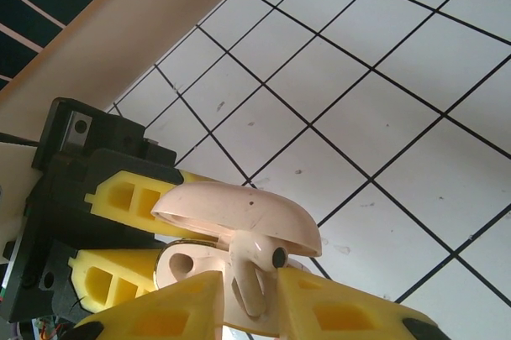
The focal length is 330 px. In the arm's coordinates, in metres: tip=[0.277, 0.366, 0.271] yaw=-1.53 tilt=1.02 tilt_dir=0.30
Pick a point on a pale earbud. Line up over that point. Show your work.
Pale earbud: at (252, 250)
Going straight down, the gripper lands at: (254, 287)
Gap right in the picture ≈ 0.003 m
Gap up in the picture ≈ 0.009 m
Picture right, in the arm's axes = (cos(yaw), sin(yaw)) = (cos(-1.53), sin(-1.53)) = (0.041, -0.999)
Picture up, in the arm's axes = (-sin(yaw), cos(yaw)) = (0.999, 0.041)
Move = gap right × picture right + gap up × picture up = 0.003 × (0.041, -0.999) + 0.009 × (0.999, 0.041) = (0.009, -0.003) m
New position = tip + move = (0.277, 0.366) + (0.009, -0.003) = (0.286, 0.363) m
Distance to move = √(0.009² + (-0.003)²) = 0.009 m
Lined up before the move (within 0.02 m)? 0.009 < 0.02, so yes
